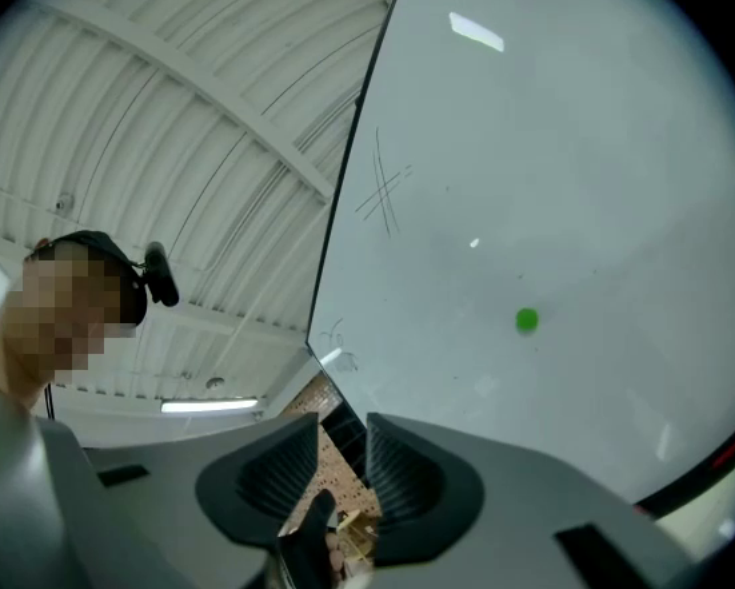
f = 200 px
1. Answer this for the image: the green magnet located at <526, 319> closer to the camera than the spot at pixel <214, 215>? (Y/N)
Y.
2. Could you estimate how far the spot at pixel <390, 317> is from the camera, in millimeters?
434 millimeters.
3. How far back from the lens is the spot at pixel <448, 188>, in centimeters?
Roughly 30.1 centimeters.
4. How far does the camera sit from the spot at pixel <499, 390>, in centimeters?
27.9 centimeters.
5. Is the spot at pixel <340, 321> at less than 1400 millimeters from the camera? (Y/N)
Y.
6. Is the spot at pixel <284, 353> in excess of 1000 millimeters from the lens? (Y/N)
Y.
